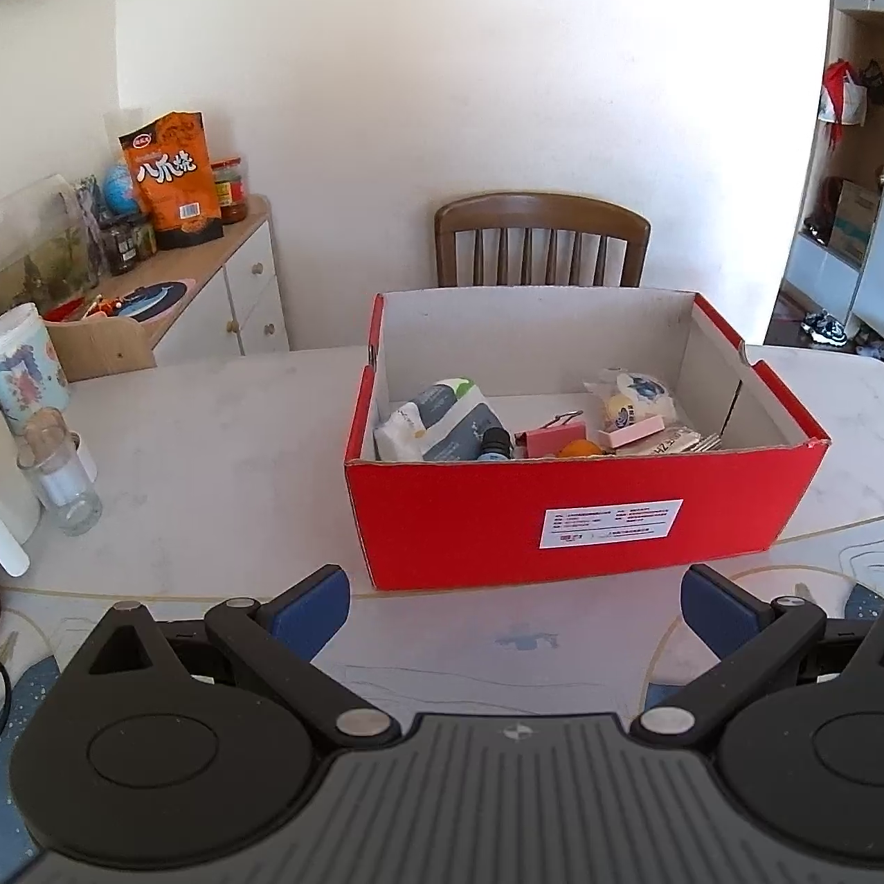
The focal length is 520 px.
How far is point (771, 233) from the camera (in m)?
1.174
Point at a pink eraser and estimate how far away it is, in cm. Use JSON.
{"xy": [543, 442], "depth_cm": 40.1}
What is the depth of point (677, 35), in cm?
82.8
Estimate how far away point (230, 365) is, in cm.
51.0
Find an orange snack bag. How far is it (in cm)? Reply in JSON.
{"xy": [166, 154], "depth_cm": 66.0}
